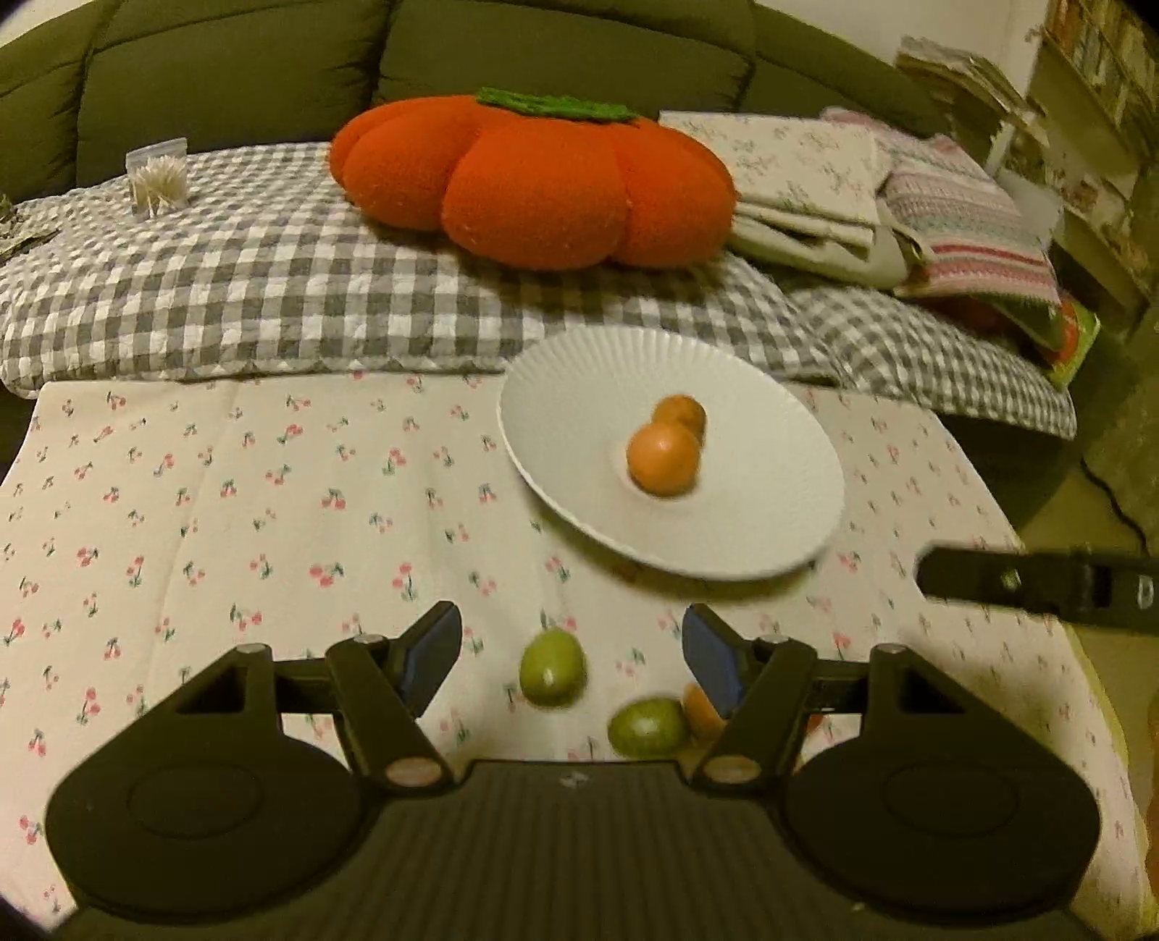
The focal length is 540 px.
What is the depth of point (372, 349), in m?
0.336
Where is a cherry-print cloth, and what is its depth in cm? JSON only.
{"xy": [174, 524], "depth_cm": 23.7}
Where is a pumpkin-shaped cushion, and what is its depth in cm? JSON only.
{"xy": [533, 187], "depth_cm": 31.2}
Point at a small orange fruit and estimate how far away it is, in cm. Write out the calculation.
Location: (661, 452)
Endpoints: (626, 459), (699, 459)
Apparent span = 699 - 626 = 73 px
Actual span ≈ 4.2 cm
Depth = focal length · actual span / apparent span = 540 · 4.2 / 73 = 31.1 cm
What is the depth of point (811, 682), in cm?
8.4
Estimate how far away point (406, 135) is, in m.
0.313
